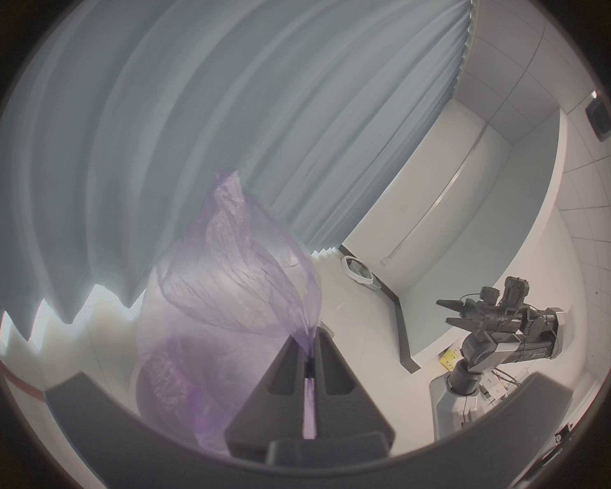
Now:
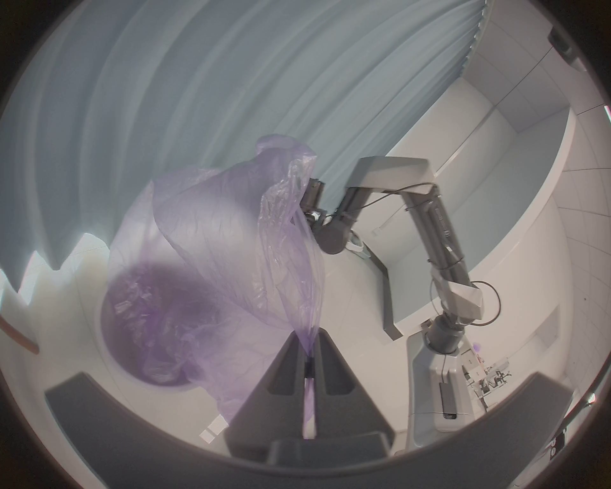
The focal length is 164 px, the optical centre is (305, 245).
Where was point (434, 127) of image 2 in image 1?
[433, 152]
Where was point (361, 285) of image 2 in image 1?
[375, 320]
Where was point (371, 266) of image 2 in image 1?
[383, 297]
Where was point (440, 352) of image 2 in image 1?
[462, 395]
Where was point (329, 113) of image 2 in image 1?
[338, 158]
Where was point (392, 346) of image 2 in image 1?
[410, 379]
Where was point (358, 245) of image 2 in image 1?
[368, 278]
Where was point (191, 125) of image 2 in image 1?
[204, 183]
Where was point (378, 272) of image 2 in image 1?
[390, 302]
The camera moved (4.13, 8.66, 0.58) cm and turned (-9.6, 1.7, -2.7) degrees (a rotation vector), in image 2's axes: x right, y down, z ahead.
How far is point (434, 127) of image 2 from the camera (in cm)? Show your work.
Same point in image 1: (433, 152)
Lens distortion: too large to triangulate
Depth ≈ 138.8 cm
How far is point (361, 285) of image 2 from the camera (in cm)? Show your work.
Same point in image 1: (375, 320)
Lens distortion: too large to triangulate
Depth ≈ 131.1 cm
